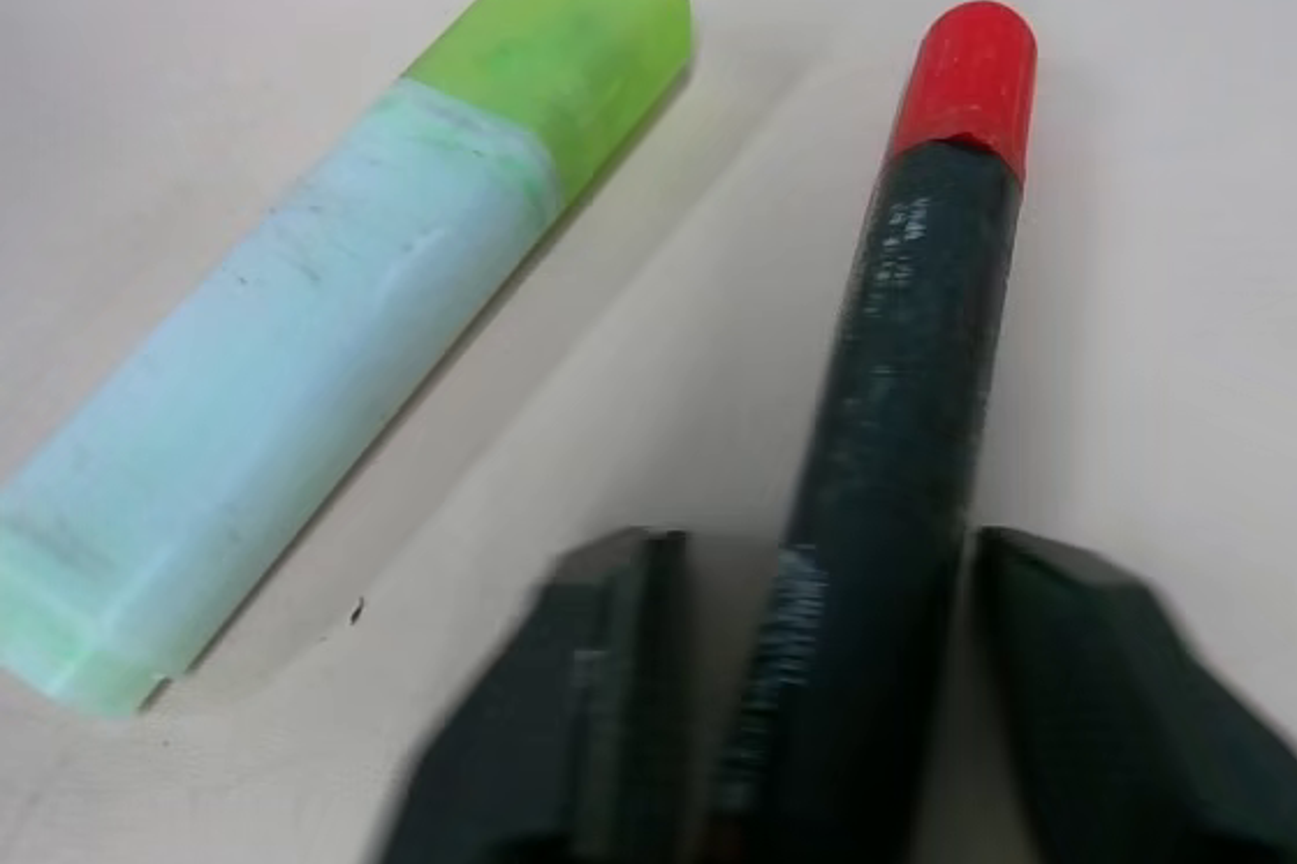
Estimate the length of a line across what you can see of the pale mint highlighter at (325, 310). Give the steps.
Physical size ≈ 2.2 cm
Edges: (243, 243), (416, 386)
Size in pixels = √((416 - 243)² + (386 - 243)²) = 224 px
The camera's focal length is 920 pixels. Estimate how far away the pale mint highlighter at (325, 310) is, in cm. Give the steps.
Distance from the camera = focal length · physical size / size in pixels = 920 · 2.2 / 224 = 9.0 cm
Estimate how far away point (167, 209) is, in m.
0.12
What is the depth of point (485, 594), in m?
0.10
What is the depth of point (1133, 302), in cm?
11.5
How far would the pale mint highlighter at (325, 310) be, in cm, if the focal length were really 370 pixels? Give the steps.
Distance from the camera = focal length · physical size / size in pixels = 370 · 2.2 / 224 = 3.6 cm
